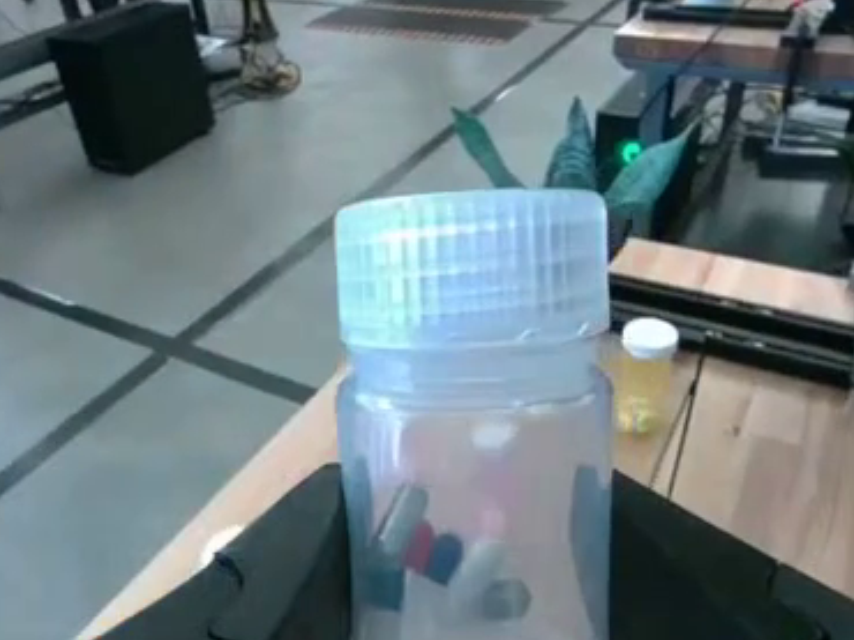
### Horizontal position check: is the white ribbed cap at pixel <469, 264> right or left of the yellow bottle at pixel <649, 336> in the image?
Left.

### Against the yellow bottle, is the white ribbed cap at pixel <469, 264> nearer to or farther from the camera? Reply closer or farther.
Closer.

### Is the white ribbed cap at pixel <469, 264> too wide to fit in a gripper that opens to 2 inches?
No.

